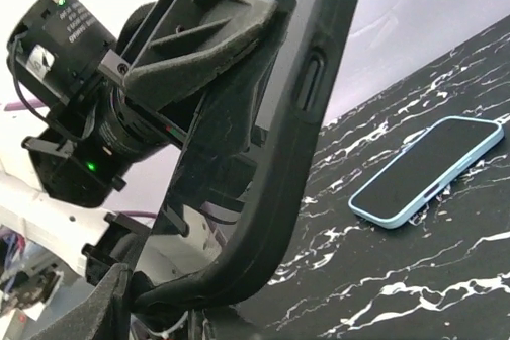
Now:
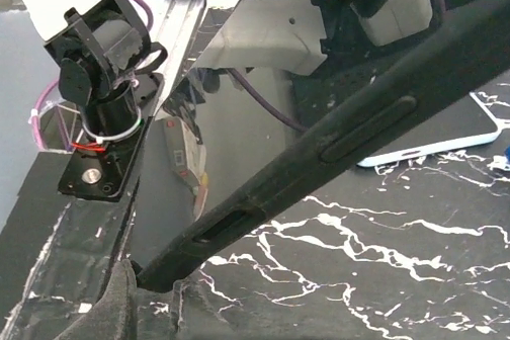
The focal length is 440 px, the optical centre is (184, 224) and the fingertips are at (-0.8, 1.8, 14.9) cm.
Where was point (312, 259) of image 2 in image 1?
[395, 334]
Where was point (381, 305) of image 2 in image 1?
[496, 338]
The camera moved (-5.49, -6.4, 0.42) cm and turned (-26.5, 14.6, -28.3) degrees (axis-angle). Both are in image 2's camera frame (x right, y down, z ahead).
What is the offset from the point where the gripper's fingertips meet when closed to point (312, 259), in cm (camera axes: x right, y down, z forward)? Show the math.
Match in image 1: (395, 334)
Lens distortion: small
Corrected for the turn = (395, 334) rotated by (26.5, -14.6, 28.3) degrees = (246, 185)
Shift in y = 185 - 259 = -74 px
Pixels from centre = 185 - 224 = -39 px
Depth = (focal length × move down - pixels from centre × move ahead) / shift = (440 × (-6.4) - (-39) × 0.42) / (-74) = (-2816 - (-16.38)) / (-74) = -2799.62 / (-74) = 37.8 cm
Right of the camera = (x - centre x) × depth / focal length = (312 - 184) × 37.8 / 440 = 11.0 cm
Down from the camera = (y - centre y) × depth / focal length = (259 - 224) × 37.8 / 440 = 3.0 cm
From the fingertips = (right, down, depth) - fingertips = (11.0, 3.0, 37.8) - (-0.8, 1.8, 14.9) = (11.8, 1.2, 22.9) cm
If I closed now, would that point be between the fingertips? no
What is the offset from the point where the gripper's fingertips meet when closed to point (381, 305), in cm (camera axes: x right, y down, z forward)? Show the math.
Match in image 1: (496, 338)
Lens distortion: small
Corrected for the turn = (496, 338) rotated by (26.5, -14.6, 28.3) degrees = (311, 224)
Shift in y = 224 - 305 = -81 px
Pixels from centre = 224 - 224 = 0 px
Depth = (focal length × move down - pixels from centre × move ahead) / shift = (440 × (-6.4) - 0 × 0.42) / (-81) = (-2816 - 0) / (-81) = -2816 / (-81) = 34.8 cm
Right of the camera ≈ 15.7 cm
Down from the camera ≈ 6.5 cm
From the fingertips = (right, down, depth) - fingertips = (15.7, 6.5, 34.8) - (-0.8, 1.8, 14.9) = (16.5, 4.7, 19.9) cm
If I closed now, would that point be between the fingertips? no
